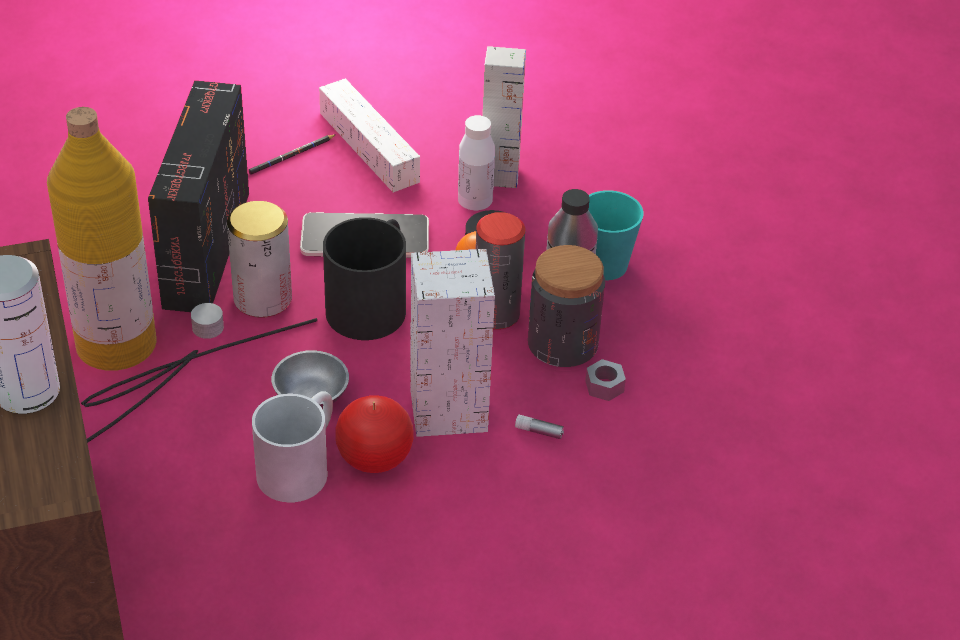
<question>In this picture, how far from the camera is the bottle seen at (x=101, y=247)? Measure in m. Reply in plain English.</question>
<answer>Its depth is about 1.80 meters.</answer>
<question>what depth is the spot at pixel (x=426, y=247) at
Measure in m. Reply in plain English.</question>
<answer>Roughly 2.07 meters.</answer>
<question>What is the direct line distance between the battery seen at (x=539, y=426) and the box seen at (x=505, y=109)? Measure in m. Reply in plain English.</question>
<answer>roughly 0.43 meters</answer>
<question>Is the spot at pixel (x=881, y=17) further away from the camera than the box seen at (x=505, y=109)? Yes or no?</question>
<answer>yes</answer>
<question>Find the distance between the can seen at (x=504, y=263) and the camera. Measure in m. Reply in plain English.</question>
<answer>Looks like 1.91 meters.</answer>
